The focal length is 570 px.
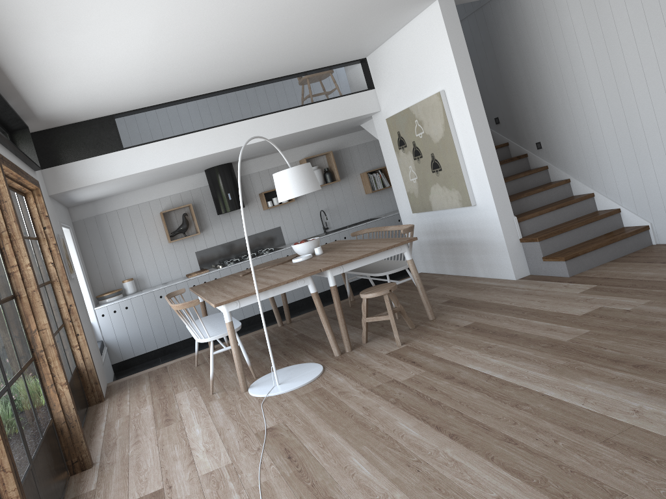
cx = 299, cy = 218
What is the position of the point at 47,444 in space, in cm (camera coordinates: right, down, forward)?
(-154, 138, 352)

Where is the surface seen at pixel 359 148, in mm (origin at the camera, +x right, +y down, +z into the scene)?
(951, -1128, 9219)

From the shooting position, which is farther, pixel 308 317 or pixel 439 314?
pixel 308 317

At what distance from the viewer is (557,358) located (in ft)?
11.3

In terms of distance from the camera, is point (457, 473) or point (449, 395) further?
point (449, 395)

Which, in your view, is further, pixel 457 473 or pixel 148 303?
pixel 148 303

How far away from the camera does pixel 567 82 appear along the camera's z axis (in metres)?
5.91

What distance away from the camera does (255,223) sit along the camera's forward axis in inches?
342

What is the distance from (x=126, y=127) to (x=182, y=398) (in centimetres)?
315

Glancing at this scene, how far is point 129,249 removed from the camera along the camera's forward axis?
8153mm

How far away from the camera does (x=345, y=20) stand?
17.6 ft

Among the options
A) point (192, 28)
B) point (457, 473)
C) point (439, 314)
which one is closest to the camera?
point (457, 473)

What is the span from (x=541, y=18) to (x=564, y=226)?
7.23 feet

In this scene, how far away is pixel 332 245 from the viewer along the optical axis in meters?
6.52

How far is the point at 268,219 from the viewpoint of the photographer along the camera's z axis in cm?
875

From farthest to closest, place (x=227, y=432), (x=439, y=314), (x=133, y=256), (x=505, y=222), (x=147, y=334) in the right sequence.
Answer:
(x=133, y=256), (x=147, y=334), (x=505, y=222), (x=439, y=314), (x=227, y=432)

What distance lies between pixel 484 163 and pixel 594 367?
2.78m

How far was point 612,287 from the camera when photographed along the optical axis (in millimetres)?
4523

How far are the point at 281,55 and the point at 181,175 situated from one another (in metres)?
2.76

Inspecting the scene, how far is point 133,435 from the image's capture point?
4.35 meters

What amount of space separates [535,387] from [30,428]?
283 centimetres

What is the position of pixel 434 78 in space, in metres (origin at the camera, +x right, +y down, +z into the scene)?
(1.40, -1.46, 5.98)

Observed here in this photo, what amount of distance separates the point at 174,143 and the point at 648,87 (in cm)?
474
